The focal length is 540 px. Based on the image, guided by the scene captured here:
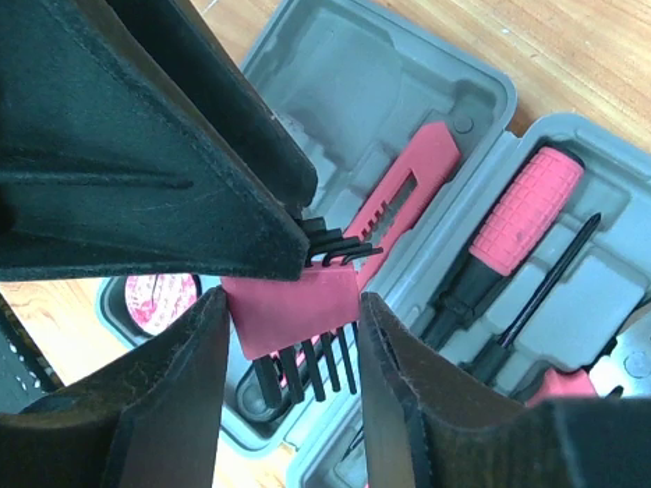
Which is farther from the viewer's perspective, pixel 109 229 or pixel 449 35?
pixel 449 35

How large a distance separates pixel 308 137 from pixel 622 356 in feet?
0.521

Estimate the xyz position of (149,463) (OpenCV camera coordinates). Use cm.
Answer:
(-2.3, 2.9, 7.1)

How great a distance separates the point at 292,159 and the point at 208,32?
4.0 cm

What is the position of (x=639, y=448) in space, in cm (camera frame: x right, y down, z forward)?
(1.8, 1.2, 3.2)

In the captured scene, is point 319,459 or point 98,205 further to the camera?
point 319,459

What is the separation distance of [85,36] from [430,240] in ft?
0.537

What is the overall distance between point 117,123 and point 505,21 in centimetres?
20.2

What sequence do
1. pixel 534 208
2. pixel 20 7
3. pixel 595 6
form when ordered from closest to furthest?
1. pixel 20 7
2. pixel 534 208
3. pixel 595 6

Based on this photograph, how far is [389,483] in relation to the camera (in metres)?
0.079

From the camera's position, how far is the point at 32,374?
315mm

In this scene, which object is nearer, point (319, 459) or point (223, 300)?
point (223, 300)

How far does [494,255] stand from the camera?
21.9cm

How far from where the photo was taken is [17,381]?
1.041ft

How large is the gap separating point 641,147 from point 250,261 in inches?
7.31

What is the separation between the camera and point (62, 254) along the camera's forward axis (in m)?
0.119

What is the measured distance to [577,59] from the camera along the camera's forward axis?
23.7cm

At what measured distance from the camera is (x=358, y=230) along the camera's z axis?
0.796ft

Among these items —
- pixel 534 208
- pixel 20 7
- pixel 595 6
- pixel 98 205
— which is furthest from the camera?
pixel 595 6

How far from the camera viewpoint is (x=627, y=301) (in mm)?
208

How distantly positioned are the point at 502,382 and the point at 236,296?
135mm

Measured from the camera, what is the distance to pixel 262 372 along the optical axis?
15.1 cm

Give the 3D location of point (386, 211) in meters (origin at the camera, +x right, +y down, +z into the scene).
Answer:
(0.027, -0.015, 0.244)
